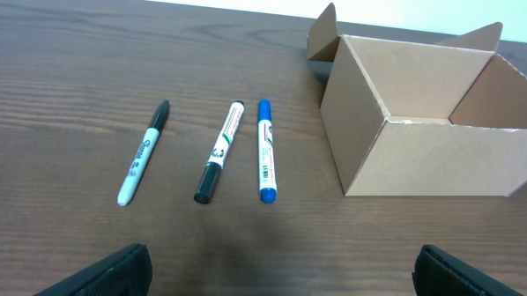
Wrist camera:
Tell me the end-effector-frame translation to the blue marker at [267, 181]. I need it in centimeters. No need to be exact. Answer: Left by 1 centimeter / down by 6 centimeters / forward by 16 centimeters
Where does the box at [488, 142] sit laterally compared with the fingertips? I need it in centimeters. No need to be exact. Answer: Right by 17 centimeters
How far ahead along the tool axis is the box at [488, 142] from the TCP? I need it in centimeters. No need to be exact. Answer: Around 14 centimeters
